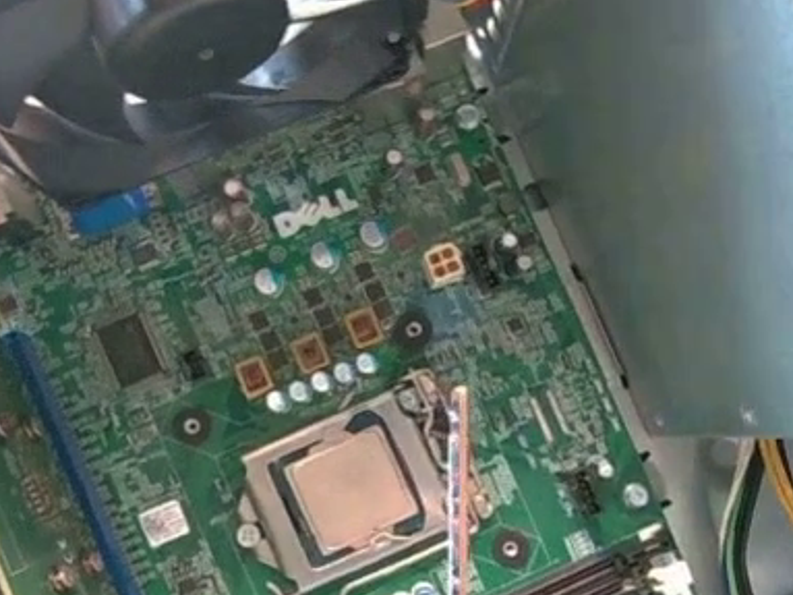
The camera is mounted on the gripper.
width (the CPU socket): 0.057 metres
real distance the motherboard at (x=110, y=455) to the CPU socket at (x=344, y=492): 0.073 metres
